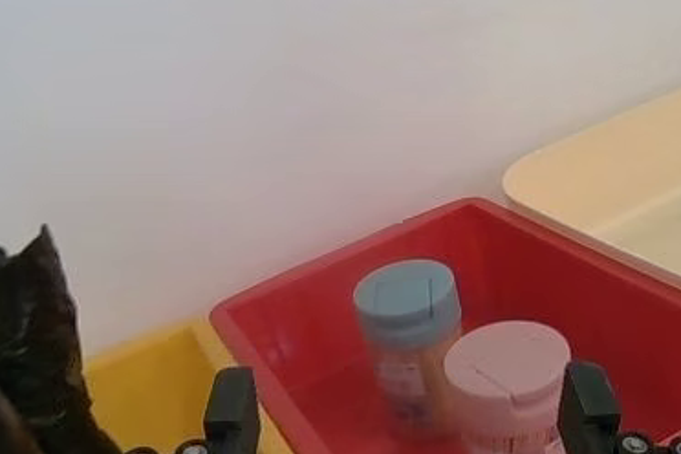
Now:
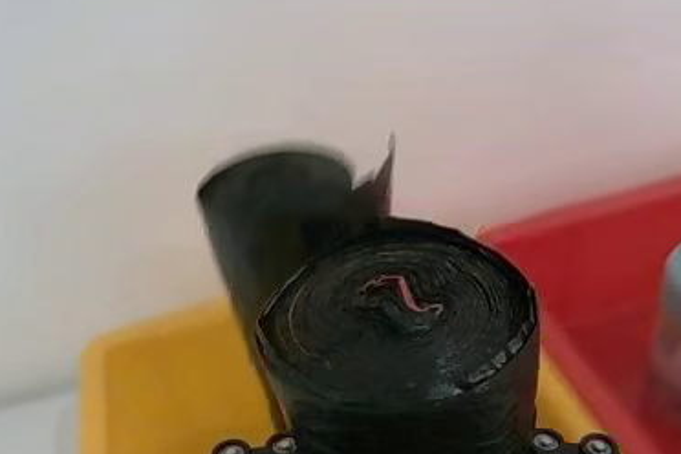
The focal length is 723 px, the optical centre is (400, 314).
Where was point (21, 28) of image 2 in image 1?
out of view
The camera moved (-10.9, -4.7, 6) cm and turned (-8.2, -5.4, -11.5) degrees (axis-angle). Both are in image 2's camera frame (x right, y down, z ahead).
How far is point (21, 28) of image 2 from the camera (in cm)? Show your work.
Same point in image 1: out of view, so can't triangulate
Estimated depth ≈ 34.1 cm
